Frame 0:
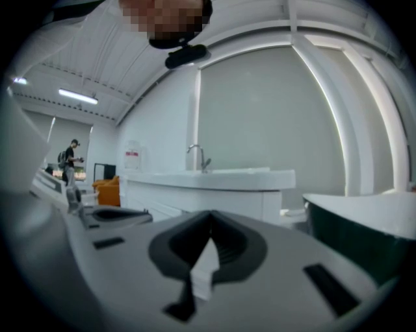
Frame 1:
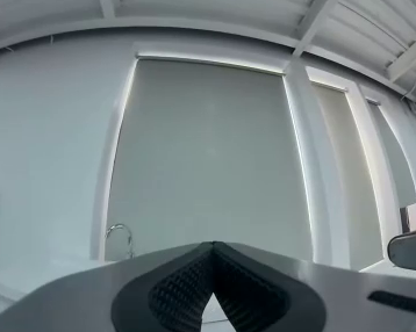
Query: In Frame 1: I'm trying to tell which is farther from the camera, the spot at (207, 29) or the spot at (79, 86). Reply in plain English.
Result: The spot at (207, 29), I'd say.
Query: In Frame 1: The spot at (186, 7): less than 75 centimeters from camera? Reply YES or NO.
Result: NO.
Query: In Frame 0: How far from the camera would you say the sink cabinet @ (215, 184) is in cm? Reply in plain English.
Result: 29.7 centimeters.
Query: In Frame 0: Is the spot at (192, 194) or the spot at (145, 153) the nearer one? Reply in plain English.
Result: The spot at (192, 194), it seems.
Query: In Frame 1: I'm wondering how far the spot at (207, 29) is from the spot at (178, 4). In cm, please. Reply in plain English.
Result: roughly 37.3 centimeters
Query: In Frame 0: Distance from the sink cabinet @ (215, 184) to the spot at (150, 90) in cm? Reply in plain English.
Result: It's about 274.2 centimeters.
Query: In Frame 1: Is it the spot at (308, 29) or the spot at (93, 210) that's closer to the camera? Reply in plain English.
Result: The spot at (93, 210) is closer to the camera.
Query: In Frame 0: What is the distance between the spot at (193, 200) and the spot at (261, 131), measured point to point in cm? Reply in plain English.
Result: The distance is about 83.8 centimeters.
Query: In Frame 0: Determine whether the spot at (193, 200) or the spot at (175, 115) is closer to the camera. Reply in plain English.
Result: That's the spot at (193, 200).
